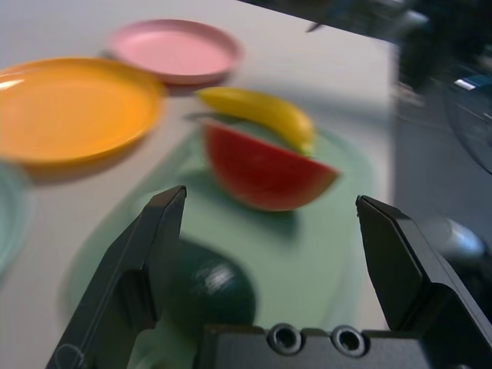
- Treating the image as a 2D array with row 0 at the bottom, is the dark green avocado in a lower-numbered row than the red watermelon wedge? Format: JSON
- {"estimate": "yes"}
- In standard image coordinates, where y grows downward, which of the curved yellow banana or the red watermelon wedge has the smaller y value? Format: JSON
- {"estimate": "the curved yellow banana"}
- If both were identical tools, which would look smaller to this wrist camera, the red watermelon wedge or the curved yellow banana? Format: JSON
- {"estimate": "the curved yellow banana"}
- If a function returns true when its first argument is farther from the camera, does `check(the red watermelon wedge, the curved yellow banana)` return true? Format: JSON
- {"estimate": "no"}
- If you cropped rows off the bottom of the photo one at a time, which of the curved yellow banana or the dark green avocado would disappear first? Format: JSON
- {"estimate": "the dark green avocado"}
